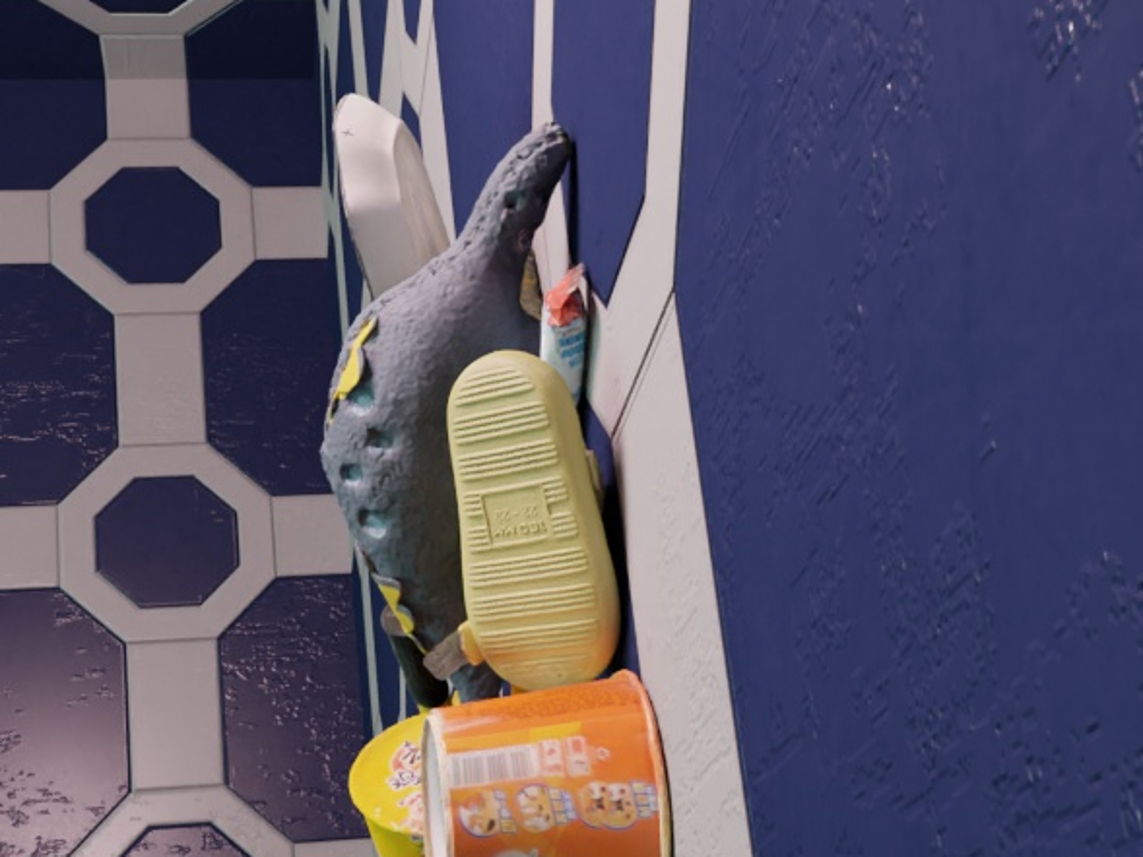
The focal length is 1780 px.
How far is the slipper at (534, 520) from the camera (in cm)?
98.4
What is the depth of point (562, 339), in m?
1.010
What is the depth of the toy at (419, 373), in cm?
106.1
